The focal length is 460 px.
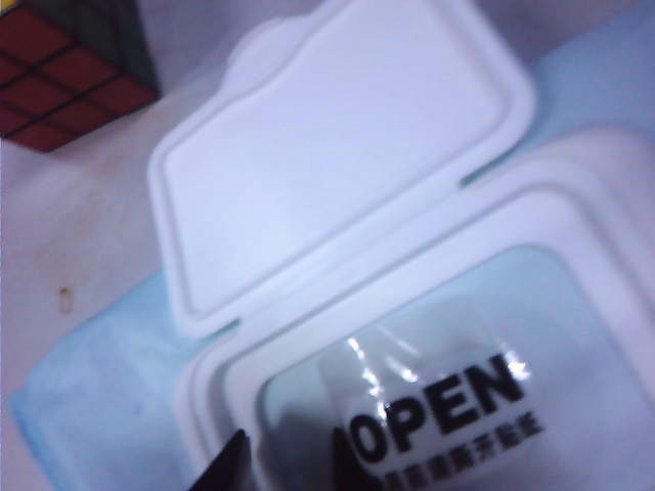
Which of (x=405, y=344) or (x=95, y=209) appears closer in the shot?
(x=405, y=344)

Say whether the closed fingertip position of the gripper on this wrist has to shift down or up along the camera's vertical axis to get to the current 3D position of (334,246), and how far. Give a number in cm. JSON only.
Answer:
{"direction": "up", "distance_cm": 3.7}

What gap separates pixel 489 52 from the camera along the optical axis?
0.334ft

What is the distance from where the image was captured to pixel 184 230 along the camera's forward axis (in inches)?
5.19

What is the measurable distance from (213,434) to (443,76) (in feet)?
0.324

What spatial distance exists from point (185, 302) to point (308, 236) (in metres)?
0.039

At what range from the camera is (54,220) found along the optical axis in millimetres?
190

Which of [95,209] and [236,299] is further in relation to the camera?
[95,209]

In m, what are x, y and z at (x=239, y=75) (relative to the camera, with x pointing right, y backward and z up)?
(-0.027, -0.136, 0.049)

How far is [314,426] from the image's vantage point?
0.102 m

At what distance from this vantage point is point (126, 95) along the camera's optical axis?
17.5 cm

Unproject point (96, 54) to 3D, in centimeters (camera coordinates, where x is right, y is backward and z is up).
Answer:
(-7.8, -15.4, 6.2)

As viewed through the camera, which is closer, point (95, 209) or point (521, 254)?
point (521, 254)

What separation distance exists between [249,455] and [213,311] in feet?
0.125

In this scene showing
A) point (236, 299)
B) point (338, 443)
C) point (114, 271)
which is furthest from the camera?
point (114, 271)

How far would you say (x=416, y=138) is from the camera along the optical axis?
0.107 metres

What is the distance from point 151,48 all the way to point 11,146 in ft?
0.254

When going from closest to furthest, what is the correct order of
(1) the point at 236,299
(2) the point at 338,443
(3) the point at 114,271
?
1. (2) the point at 338,443
2. (1) the point at 236,299
3. (3) the point at 114,271

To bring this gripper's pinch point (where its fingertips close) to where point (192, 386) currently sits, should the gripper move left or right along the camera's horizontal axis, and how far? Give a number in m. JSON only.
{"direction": "left", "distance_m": 0.025}

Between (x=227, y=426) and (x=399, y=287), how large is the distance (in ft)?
0.173

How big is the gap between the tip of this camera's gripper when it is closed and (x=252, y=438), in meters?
0.017

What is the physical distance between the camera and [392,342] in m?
0.097

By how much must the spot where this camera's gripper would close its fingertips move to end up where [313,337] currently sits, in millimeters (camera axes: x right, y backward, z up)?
(5, -8, 16)

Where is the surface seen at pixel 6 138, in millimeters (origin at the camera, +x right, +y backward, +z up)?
(-126, -179, 41)

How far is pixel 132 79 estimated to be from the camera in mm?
168

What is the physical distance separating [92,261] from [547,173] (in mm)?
164

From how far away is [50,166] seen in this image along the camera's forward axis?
19.4cm
